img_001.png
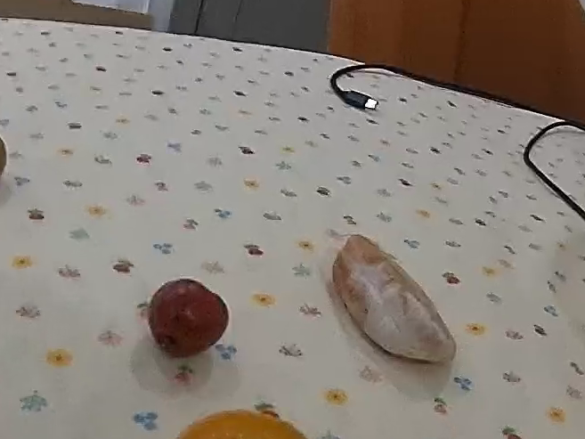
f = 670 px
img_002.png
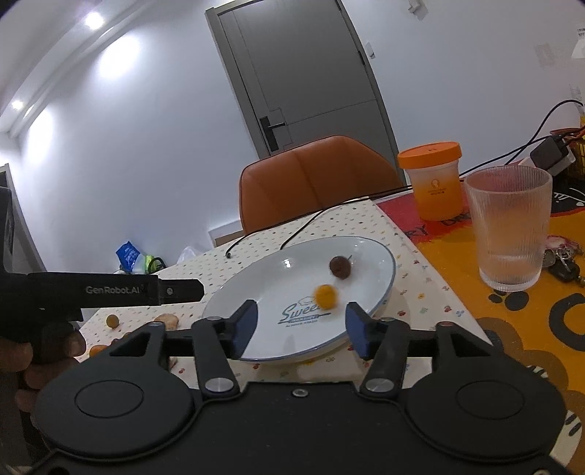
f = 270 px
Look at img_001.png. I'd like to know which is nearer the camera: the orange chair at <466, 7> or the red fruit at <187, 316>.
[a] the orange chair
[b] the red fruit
b
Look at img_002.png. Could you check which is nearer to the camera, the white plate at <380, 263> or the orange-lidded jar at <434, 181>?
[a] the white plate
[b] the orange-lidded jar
a
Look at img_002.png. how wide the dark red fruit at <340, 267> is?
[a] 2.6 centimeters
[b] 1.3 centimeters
a
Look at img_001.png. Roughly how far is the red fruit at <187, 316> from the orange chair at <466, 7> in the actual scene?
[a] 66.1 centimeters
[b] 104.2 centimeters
a
